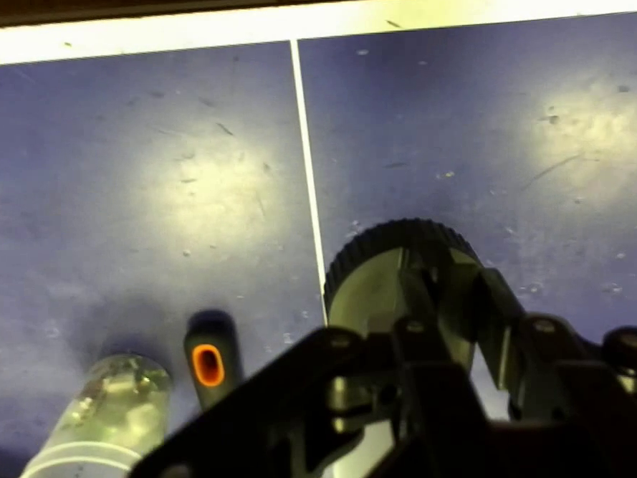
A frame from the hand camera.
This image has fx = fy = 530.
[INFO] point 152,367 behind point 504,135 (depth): 2.8 inches
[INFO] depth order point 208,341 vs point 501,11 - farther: point 208,341
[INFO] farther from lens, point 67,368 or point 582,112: point 67,368
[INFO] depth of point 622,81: 13.8 inches
